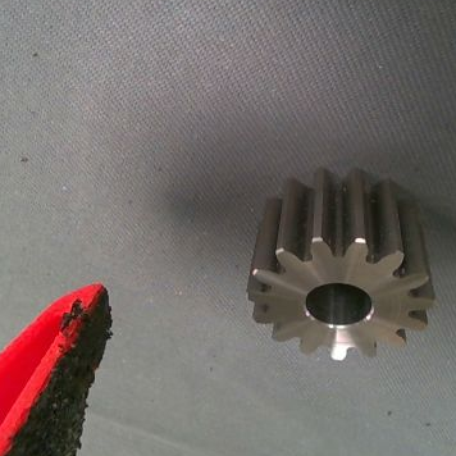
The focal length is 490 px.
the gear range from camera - 10.5 cm
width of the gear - 3.9 cm
